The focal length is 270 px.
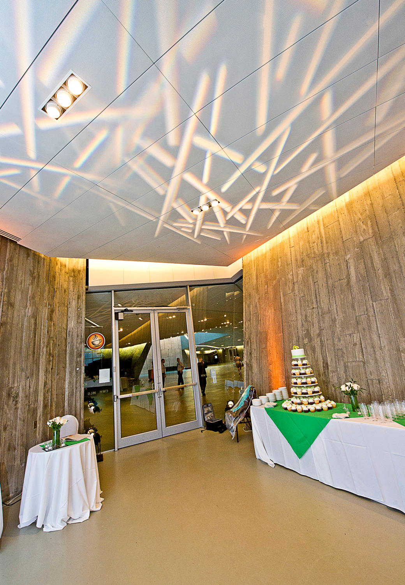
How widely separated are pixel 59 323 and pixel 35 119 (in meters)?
3.53

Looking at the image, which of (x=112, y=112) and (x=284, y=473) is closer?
(x=112, y=112)

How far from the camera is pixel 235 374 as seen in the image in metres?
6.34

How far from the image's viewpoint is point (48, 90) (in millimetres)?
1907

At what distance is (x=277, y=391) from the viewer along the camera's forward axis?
455cm

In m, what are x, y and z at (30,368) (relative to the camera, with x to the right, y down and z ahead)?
(-2.53, 1.11, 4.02)

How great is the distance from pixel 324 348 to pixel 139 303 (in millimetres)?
3974

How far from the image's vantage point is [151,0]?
5.06ft

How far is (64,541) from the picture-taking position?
8.70 feet

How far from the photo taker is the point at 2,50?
1.66 metres

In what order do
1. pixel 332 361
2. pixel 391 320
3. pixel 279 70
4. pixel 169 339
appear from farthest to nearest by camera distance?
pixel 169 339 → pixel 332 361 → pixel 391 320 → pixel 279 70

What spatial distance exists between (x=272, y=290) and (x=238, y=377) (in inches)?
88.9

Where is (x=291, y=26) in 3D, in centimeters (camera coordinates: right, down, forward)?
(56, -168, 174)

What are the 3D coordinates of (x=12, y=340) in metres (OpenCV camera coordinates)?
(-2.60, 0.65, 3.76)

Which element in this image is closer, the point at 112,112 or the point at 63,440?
the point at 112,112

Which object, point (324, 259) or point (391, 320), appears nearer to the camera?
point (391, 320)

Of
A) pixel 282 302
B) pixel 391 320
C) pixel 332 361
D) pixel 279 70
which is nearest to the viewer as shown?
pixel 279 70

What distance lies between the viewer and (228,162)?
287cm

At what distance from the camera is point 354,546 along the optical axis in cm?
218

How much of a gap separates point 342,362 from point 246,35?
150 inches

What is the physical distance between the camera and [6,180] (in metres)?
2.68

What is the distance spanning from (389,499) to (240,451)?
237cm

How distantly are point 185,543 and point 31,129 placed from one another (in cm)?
373
